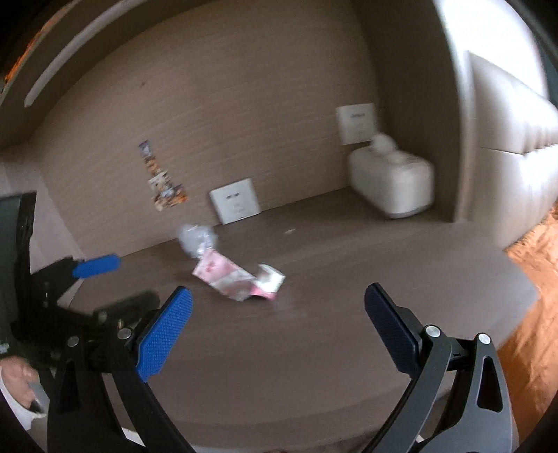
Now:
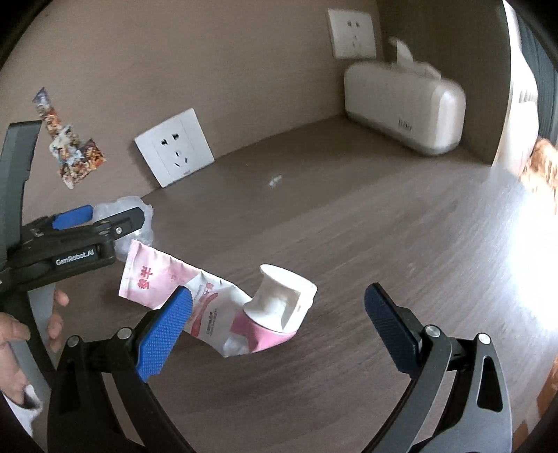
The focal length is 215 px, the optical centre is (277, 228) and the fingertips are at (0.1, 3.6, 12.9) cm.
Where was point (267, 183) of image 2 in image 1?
[287, 230]
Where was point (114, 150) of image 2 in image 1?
[195, 195]
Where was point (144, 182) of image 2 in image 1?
[212, 218]
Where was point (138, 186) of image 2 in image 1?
[208, 220]
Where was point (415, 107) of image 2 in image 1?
[381, 185]
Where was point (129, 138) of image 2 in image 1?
[206, 190]
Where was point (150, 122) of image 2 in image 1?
[221, 181]
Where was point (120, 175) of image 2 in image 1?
[197, 211]
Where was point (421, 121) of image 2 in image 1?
[384, 195]
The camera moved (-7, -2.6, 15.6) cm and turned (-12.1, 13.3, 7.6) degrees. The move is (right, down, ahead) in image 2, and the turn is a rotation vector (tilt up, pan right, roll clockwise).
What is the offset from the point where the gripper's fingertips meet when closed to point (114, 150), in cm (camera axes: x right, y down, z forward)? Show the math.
Match in image 1: (195, 195)
Lens distortion: too large to triangulate
Depth by eye ~ 20.8 cm
Right of the camera ~ -21.4 cm
Down from the camera ~ -10.3 cm
From the fingertips = (right, down, depth) - fingertips = (-21.4, -10.3, 20.8) - (0.1, 3.6, 12.9) = (-21.5, -13.9, 7.9) cm
Between the fingers? no
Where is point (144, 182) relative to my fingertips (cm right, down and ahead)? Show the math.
Match in image 1: (212, 218)
Lens distortion: too large to triangulate
Depth by eye ~ 25.7 cm
Right of the camera ~ -18.9 cm
Down from the camera ~ -6.6 cm
From the fingertips = (right, down, depth) - fingertips = (-18.9, -6.6, 25.7) - (0.1, 3.6, 12.9) = (-19.0, -10.2, 12.8) cm
Between the fingers? no
